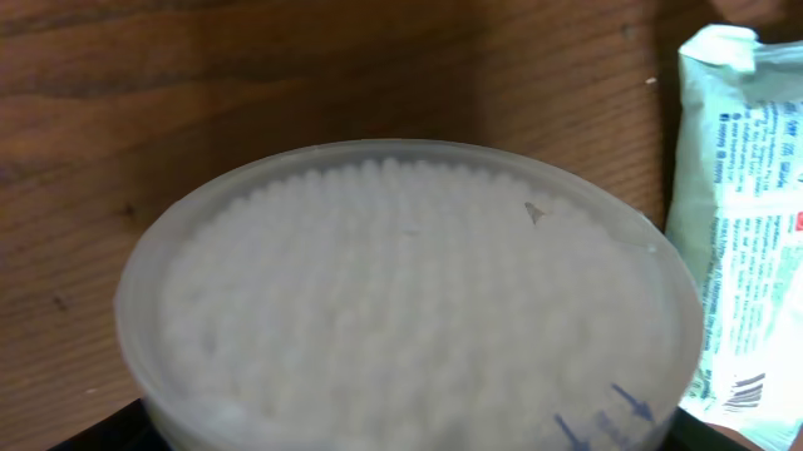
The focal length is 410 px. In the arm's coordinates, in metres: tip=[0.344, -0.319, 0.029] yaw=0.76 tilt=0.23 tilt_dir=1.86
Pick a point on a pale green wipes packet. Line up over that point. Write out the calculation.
Pale green wipes packet: at (734, 227)
Where the gripper would land: (390, 305)
Error right in the image ≈ 0.082 m
Error up in the image ≈ 0.032 m
Image right, in the arm's axes = (cos(yaw), sin(yaw)) = (cos(0.76), sin(0.76)) = (0.725, 0.689)
Image up, in the arm's axes = (-sin(yaw), cos(yaw)) = (-0.689, 0.725)
Move = error right × image right + error up × image up = 0.082 × (0.725, 0.689) + 0.032 × (-0.689, 0.725) = (0.037, 0.080) m
Target = tip + move = (0.344, -0.319) + (0.037, 0.080) = (0.381, -0.239) m
Length of the move = √(0.037² + 0.080²) = 0.088 m
Lined up to begin with (within 0.02 m)? 0.088 ≥ 0.02, so no
